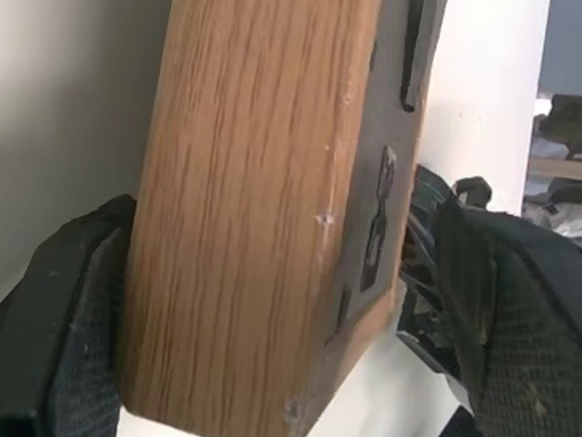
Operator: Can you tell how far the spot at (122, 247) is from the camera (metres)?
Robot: 0.083 metres
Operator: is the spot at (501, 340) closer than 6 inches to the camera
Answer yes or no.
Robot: yes
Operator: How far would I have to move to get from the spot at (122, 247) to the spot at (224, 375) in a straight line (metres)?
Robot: 0.021 metres
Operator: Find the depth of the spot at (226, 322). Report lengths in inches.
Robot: 3.2 inches
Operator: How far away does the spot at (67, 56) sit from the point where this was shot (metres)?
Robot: 0.092 metres
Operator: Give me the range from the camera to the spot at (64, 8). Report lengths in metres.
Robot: 0.090 metres
